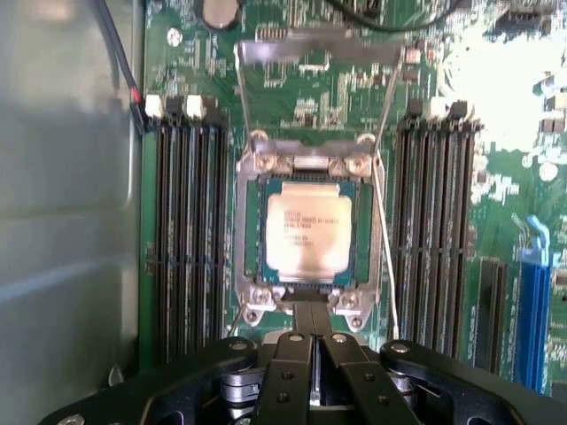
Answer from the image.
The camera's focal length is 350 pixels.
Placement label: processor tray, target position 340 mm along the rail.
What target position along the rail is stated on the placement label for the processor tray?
The stated target position is 340 mm along the rail.
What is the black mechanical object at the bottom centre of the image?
A robotic gripper
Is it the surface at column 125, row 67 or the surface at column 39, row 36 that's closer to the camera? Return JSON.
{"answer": "surface at column 39, row 36"}
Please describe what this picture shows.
A black gripper is positioned over a green circuit board with a processor in an open socket, flanked by banks of dark memory slots.
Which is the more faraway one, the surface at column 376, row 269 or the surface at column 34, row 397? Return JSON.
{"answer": "surface at column 376, row 269"}
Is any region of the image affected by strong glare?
Yes, there is strong glare in the upper right of the image.
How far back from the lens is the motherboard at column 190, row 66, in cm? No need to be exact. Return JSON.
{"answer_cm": 19}
